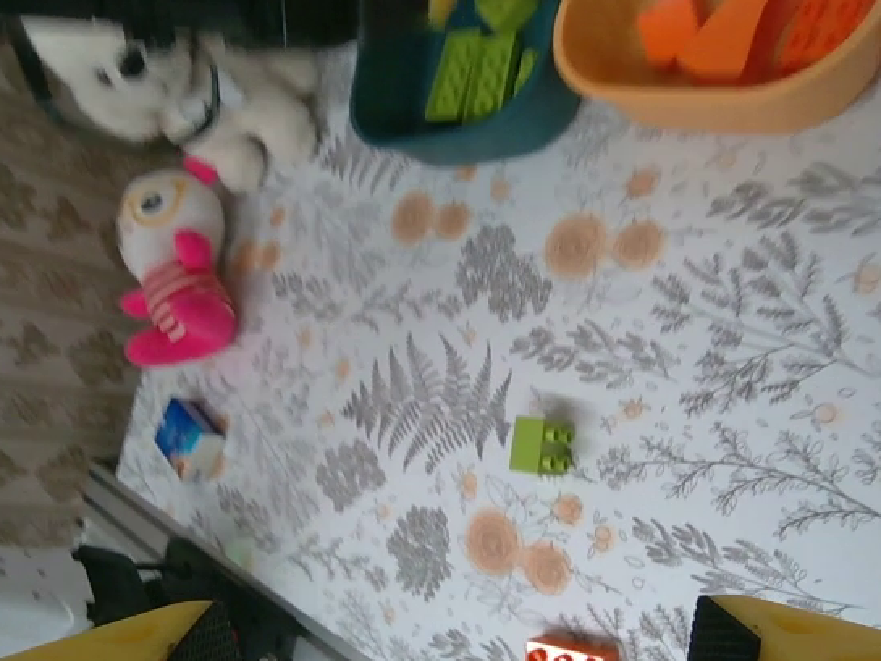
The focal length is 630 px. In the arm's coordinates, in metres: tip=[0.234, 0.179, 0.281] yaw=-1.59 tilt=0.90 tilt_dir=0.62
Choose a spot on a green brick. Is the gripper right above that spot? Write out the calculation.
Green brick: pixel (500, 52)
Spot straight below the gripper: (795, 564)
Offset right in the picture ~ -0.136 m
Offset up in the picture ~ 0.345 m
Picture right, in the arm's axes = (cos(yaw), sin(yaw)) = (cos(-1.59), sin(-1.59)) = (-0.019, -1.000)
Picture up, in the arm's axes = (-sin(yaw), cos(yaw)) = (1.000, -0.019)
Move = offset right * picture right + offset up * picture up = -0.136 * (-0.019, -1.000) + 0.345 * (1.000, -0.019) = (0.348, 0.129) m
Goal = tip + move = (0.234, 0.179) + (0.348, 0.129) = (0.582, 0.308) m
Length of the move = sqrt(0.348**2 + 0.129**2) = 0.371 m
Lined up (within 0.02 m)? 0.371 >= 0.02, so no
